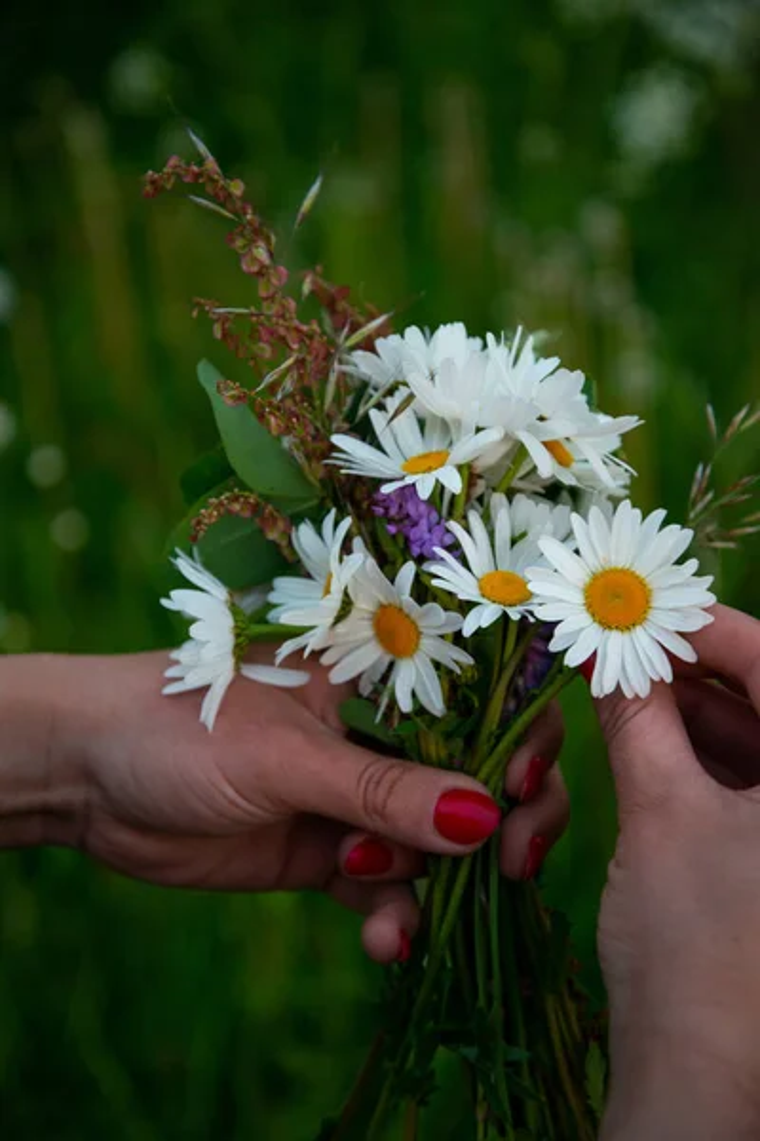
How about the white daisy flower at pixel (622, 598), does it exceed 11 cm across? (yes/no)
no
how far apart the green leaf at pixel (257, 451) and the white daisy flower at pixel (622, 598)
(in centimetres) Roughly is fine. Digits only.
12
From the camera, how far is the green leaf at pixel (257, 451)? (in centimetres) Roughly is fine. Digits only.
65
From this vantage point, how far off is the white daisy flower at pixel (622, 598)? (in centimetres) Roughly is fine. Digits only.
61
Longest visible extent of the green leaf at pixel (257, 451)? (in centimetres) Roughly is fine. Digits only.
5
